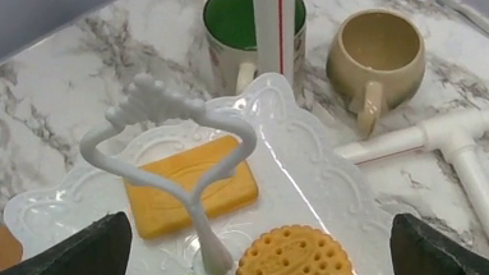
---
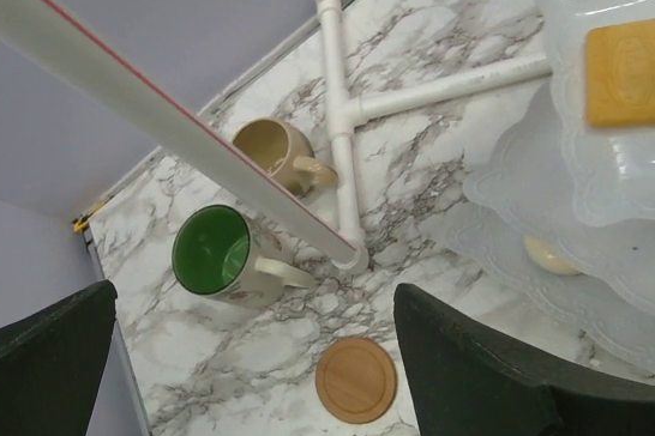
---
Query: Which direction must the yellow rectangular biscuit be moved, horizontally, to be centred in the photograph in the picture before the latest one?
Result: right
